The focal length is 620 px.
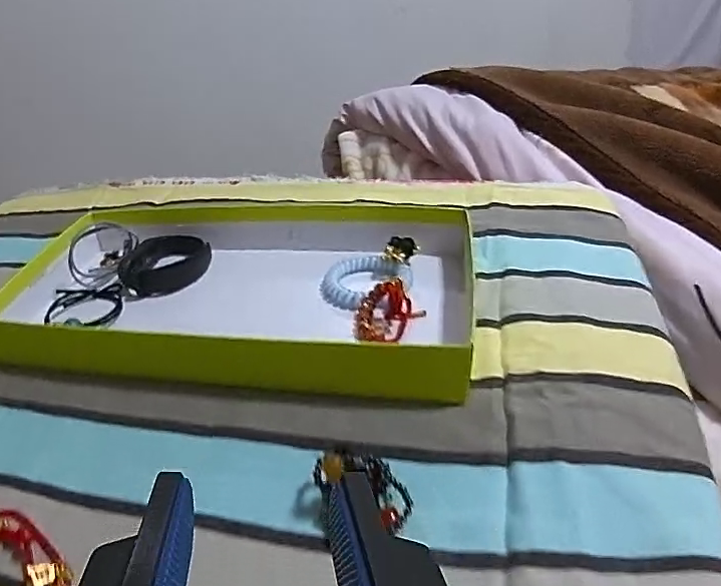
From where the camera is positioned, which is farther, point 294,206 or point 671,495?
point 294,206

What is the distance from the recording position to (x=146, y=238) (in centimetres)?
43.6

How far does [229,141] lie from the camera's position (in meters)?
1.41

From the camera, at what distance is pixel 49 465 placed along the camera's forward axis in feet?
0.84

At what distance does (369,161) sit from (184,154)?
29.72 inches

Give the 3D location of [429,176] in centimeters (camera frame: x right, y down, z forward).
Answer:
(8.2, -13.5, 70.8)

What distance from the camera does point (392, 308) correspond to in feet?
1.11

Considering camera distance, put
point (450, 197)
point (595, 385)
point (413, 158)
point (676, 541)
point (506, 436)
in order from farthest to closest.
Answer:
point (413, 158) → point (450, 197) → point (595, 385) → point (506, 436) → point (676, 541)

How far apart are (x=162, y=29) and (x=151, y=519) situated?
1347mm

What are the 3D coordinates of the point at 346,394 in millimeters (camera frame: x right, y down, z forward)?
(-6, 48, 293)

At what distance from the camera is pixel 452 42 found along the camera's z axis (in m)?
1.49

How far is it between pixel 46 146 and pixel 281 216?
1.09m

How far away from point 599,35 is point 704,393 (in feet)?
5.07

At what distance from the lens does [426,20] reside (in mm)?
1438

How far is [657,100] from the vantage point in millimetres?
741

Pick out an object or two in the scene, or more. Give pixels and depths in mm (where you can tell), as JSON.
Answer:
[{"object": "black band", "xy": [164, 263]}, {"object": "dark beaded bracelet", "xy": [376, 483]}, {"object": "red-gold bracelet", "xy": [25, 541]}, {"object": "lime-green tray", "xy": [231, 363], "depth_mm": 291}, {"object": "light blue coil", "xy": [351, 281]}]

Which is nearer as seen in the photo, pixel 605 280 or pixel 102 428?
pixel 102 428

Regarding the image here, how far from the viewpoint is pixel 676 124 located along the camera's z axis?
0.67 meters
